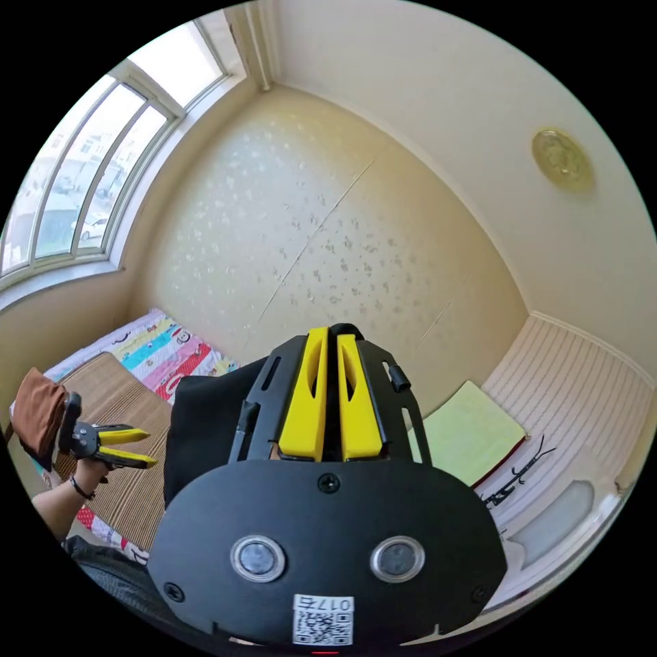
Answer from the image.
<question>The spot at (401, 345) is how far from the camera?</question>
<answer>About 177.1 centimeters from the camera.</answer>
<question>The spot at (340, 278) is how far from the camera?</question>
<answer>About 154.1 centimeters from the camera.</answer>
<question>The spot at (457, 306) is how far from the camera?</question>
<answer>About 168.8 centimeters from the camera.</answer>
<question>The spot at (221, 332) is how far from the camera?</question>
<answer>About 153.1 centimeters from the camera.</answer>
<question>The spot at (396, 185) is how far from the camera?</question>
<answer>About 131.0 centimeters from the camera.</answer>
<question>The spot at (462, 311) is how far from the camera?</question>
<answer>About 170.5 centimeters from the camera.</answer>
